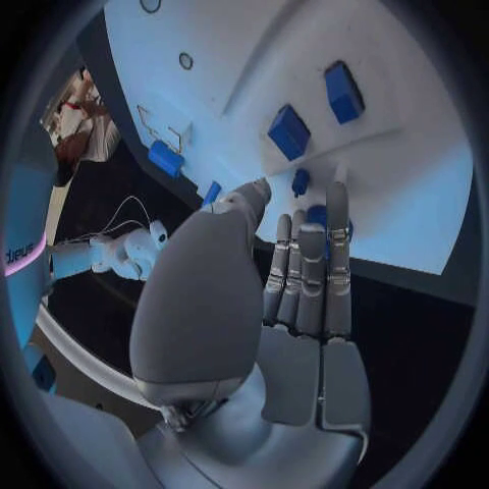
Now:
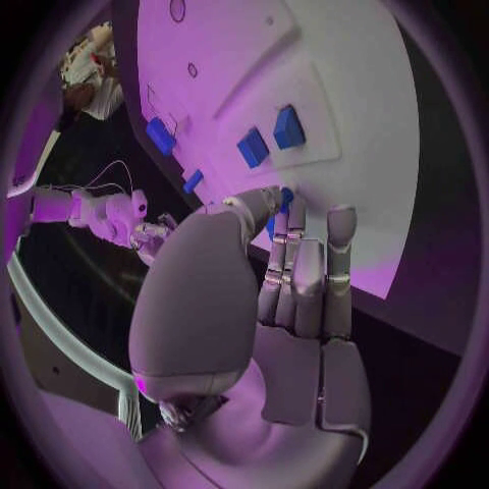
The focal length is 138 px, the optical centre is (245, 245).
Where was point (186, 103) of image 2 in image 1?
[186, 108]
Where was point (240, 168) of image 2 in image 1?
[272, 164]
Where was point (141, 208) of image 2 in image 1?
[161, 239]
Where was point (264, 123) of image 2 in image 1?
[303, 97]
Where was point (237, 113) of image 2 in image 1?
[258, 94]
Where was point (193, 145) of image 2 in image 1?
[203, 156]
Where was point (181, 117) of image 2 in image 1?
[184, 127]
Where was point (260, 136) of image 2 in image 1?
[296, 114]
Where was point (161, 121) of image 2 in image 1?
[162, 142]
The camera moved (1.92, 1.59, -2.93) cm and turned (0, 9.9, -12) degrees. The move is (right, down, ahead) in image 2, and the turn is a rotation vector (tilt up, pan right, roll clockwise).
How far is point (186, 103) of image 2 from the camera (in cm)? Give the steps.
Same point in image 1: (186, 108)
Lens distortion: too large to triangulate
Depth by eye ≈ 13.0 cm
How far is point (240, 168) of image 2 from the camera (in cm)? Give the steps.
Same point in image 1: (272, 164)
Lens distortion: too large to triangulate
Depth by eye ≈ 16.2 cm
